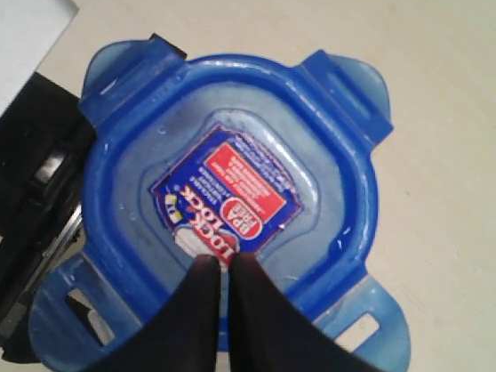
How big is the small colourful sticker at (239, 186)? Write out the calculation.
True size: about 3.9 cm
Edges: (178, 244), (272, 155)
Apparent size = sqrt((272 - 178)^2 + (244 - 155)^2) = 129 px
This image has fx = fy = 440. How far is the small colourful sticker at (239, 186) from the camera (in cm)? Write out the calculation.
Depth = focal length * true size / apparent size = 440 * 3.9 / 129 = 13.3 cm
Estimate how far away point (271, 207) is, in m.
0.129
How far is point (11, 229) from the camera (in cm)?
15.4
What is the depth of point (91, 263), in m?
0.129
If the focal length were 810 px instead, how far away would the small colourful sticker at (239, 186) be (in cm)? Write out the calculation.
Depth = focal length * true size / apparent size = 810 * 3.9 / 129 = 24.5 cm
